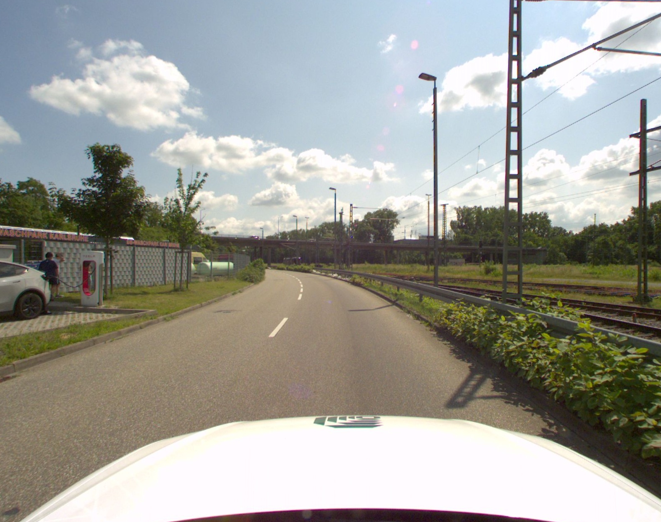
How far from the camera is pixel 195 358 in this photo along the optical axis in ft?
22.2

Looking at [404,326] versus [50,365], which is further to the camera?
[404,326]

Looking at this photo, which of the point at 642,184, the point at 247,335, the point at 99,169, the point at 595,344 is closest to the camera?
the point at 595,344

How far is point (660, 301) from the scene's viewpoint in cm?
1691

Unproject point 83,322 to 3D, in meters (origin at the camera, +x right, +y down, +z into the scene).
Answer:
(-5.65, 1.39, 9.52)

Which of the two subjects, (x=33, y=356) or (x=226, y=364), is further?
(x=33, y=356)

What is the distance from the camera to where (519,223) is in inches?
333

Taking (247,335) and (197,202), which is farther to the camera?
(197,202)

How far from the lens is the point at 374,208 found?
1612 inches

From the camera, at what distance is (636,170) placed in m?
17.3

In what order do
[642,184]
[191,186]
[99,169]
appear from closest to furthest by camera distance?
[99,169] → [642,184] → [191,186]

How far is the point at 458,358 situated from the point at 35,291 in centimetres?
1137

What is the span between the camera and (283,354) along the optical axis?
22.6 feet

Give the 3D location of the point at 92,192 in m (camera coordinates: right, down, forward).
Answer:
(-8.27, -2.36, 14.43)

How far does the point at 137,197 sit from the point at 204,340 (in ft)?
27.3

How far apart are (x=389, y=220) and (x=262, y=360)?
118 feet

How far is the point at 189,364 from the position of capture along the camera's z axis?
6478mm

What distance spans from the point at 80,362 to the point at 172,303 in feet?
25.8

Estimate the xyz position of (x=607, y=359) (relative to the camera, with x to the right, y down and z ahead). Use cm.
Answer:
(225, 79, 323)

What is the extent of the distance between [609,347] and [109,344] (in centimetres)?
843

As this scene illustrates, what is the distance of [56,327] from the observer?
8.77 meters

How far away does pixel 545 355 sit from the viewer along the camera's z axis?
4287 mm

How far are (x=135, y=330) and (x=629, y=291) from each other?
24.7 metres
